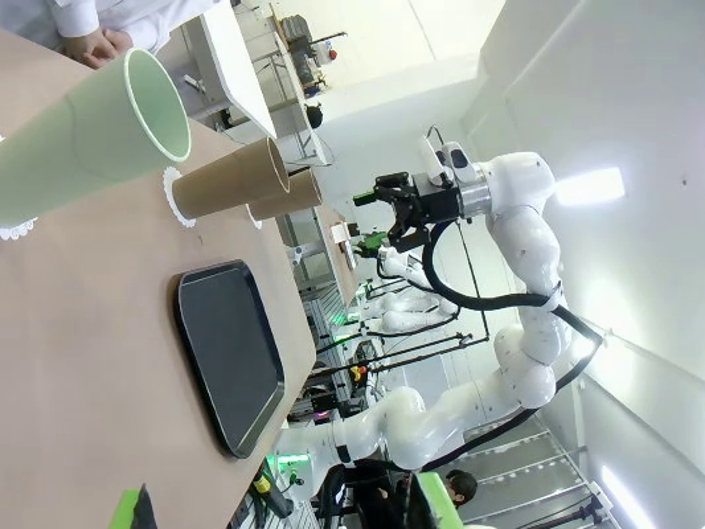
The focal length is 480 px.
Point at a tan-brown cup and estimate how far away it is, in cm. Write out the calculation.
Position in the image: (250, 175)
Opposite edges: (221, 157), (237, 205)
Size in pixels = sqrt((237 - 221)^2 + (205 - 157)^2) = 51 px
Real size ≈ 7.7 cm
Depth = focal length * real size / size in pixels = 480 * 7.7 / 51 = 72.5 cm
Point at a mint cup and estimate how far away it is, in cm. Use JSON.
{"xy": [118, 128], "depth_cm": 25.8}
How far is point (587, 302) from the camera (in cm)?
328.7
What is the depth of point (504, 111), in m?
3.797
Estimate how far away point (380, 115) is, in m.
4.440
